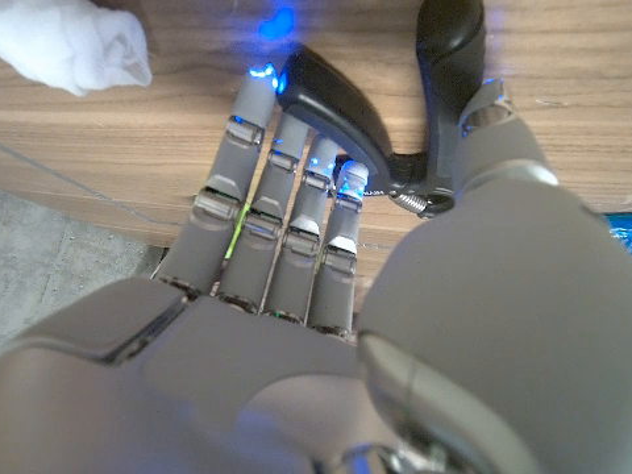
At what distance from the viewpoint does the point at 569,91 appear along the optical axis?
123 mm

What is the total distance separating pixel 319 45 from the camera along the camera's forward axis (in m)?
0.120

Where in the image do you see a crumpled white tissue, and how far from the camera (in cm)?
[48,38], 10.2 cm

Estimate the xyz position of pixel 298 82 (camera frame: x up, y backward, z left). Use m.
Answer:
(0.056, -0.117, 0.007)

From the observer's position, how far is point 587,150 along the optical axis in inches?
6.11

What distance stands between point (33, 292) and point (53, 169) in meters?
0.350

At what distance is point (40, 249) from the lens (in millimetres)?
527

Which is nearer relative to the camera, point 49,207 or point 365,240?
point 365,240

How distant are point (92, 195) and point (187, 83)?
33.8 centimetres

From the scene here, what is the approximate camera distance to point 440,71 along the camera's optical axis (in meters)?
0.103

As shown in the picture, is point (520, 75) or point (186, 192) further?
point (186, 192)

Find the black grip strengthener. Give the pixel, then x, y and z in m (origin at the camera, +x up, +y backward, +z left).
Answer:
(339, 108), at (0.050, -0.125, -0.010)

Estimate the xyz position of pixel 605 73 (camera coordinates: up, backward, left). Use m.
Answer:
(0.056, -0.114, -0.108)

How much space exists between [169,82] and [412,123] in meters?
0.129

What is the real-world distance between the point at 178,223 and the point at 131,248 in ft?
1.159

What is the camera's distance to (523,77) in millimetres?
120

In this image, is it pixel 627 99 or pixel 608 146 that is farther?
pixel 608 146

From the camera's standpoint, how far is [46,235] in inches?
21.07

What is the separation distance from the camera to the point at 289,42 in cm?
12.1
